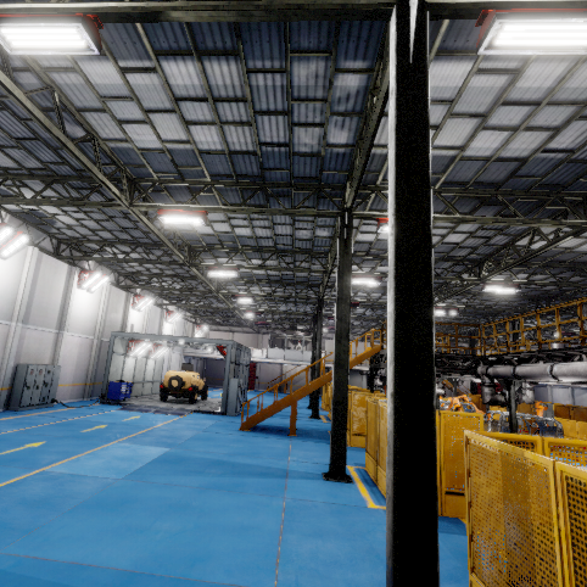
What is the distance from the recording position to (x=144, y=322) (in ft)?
111

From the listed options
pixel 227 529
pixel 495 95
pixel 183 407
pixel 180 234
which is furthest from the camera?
pixel 183 407

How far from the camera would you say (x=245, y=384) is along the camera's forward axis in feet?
104

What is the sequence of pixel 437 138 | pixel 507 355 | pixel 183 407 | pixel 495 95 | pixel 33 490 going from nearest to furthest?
pixel 33 490
pixel 495 95
pixel 437 138
pixel 507 355
pixel 183 407

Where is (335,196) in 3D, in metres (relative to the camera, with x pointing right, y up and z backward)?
(1.47, 3.56, -14.23)

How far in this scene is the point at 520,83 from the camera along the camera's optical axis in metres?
8.51

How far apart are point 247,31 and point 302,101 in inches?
86.5

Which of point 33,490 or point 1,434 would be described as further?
point 1,434

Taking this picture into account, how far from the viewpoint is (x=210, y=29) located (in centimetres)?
728

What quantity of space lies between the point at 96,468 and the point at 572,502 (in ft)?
33.9

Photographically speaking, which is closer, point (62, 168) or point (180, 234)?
point (62, 168)

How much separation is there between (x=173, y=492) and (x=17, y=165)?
12.0 meters

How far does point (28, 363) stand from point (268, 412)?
498 inches

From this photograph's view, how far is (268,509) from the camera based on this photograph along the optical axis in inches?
330

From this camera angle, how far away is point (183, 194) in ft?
47.9

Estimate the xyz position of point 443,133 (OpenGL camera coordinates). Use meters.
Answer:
(3.86, 4.19, -10.30)

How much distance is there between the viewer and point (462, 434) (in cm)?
953

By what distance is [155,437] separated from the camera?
1481 centimetres

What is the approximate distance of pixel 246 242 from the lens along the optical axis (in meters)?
20.0

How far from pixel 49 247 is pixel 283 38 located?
1852 centimetres

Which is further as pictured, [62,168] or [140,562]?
[62,168]

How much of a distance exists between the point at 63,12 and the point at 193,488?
9.71 metres

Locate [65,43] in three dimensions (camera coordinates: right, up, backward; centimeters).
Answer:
(-367, 402, -583)
